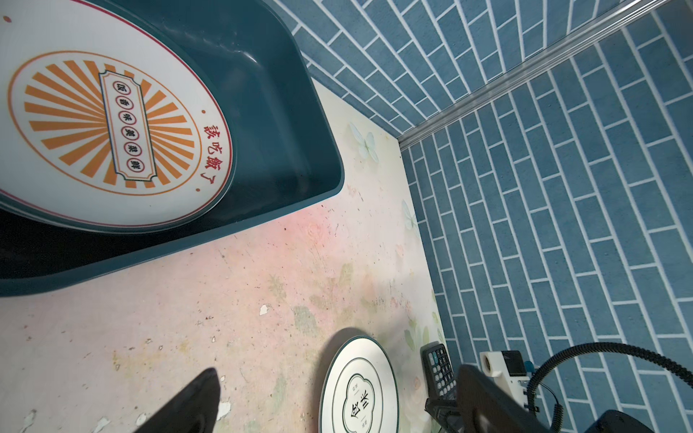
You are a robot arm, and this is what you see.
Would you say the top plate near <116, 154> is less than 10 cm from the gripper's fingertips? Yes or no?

No

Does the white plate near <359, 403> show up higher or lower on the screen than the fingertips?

Lower

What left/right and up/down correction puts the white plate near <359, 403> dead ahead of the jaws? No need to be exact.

Right: 4 cm and down: 28 cm

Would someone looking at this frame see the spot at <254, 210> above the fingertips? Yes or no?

Yes

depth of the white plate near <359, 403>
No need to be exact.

About 36 cm

